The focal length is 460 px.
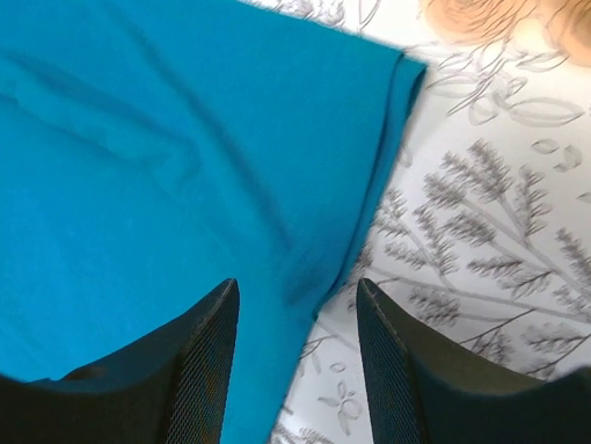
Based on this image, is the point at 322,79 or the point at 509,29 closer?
the point at 509,29

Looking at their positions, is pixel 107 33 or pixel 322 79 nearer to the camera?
pixel 322 79

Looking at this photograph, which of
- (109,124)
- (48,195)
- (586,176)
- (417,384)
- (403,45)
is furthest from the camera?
(48,195)

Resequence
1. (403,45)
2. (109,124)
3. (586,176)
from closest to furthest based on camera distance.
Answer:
1. (586,176)
2. (403,45)
3. (109,124)

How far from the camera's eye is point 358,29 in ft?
0.579

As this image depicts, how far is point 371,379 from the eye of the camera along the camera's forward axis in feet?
0.383

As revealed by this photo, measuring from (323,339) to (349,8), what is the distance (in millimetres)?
133

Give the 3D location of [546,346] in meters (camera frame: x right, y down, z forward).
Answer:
(0.085, 0.042, 0.151)

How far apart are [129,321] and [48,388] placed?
0.212 m

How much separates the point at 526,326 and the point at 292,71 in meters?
0.129

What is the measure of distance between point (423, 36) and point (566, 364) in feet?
0.407

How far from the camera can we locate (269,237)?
0.194 m

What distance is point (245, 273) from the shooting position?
0.204 metres

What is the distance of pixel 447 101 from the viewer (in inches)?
6.39

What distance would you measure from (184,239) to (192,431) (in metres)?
0.141

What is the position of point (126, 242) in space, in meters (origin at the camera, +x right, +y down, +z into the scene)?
(-0.088, 0.011, 0.238)

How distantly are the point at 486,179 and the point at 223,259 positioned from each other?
11.7 centimetres

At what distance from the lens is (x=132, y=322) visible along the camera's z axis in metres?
0.239

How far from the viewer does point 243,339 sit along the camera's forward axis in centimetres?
20.6

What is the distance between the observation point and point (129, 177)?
23.5 centimetres

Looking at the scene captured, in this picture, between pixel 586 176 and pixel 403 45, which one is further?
pixel 403 45

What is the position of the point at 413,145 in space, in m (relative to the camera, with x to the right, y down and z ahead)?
(0.044, -0.028, 0.169)

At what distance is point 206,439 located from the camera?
9.8 centimetres
